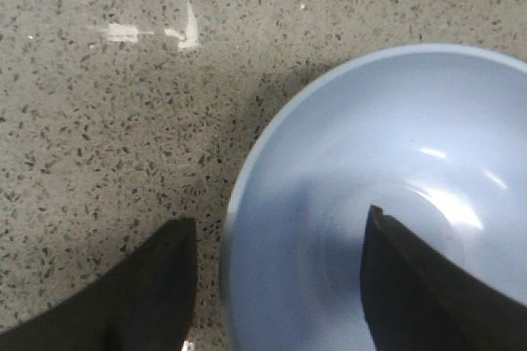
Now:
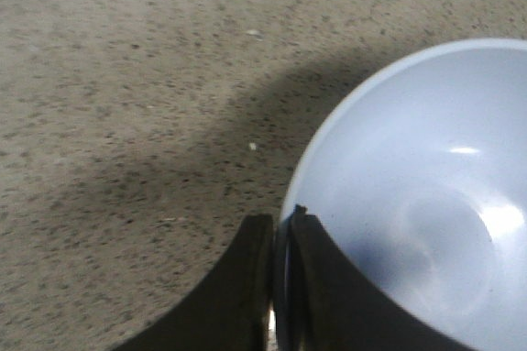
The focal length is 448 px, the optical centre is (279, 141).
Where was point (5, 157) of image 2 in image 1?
[397, 4]
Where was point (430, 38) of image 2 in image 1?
out of view
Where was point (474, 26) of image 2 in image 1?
out of view
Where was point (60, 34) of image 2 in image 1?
out of view
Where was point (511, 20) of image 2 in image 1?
out of view
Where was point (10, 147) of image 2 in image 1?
out of view
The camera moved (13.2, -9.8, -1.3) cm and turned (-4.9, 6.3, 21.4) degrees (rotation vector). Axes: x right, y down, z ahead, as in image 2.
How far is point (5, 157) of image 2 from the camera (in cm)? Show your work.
In image 1: (397, 4)
Lens distortion: small
Without the rotation = (397, 4) rotated by (4.9, -6.3, -21.4) degrees = (284, -61)
Disparity in x = 284 - 5 = 279 px
Pixels from centre = 284 - 279 = 5 px
Depth = (focal length × move right - pixels from centre × move ahead) / disparity = (448 × 13.2 - 5 × (-1.3)) / 279 = (5913.6 - (-6.5)) / 279 = 5920.1 / 279 = 21.2 cm
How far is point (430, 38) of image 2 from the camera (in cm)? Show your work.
In image 1: out of view, so can't triangulate
Depth ≈ 25.7 cm
